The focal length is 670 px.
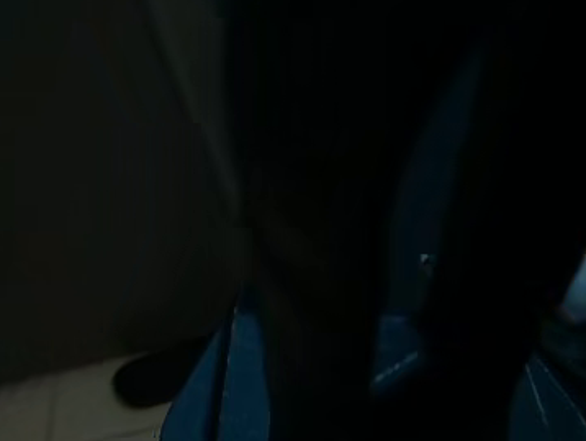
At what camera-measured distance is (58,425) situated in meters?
0.947

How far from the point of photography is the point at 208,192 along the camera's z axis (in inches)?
30.24

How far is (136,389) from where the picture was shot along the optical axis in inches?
36.61

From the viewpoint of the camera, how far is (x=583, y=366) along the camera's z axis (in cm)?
79.9

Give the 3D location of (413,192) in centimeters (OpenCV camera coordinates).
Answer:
(0.9, -0.2, 5.1)

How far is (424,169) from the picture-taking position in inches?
2.08

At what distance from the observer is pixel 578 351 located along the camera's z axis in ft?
2.675

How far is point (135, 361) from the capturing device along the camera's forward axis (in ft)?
3.161

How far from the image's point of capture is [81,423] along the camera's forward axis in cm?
93.8

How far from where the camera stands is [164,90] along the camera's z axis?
0.669m
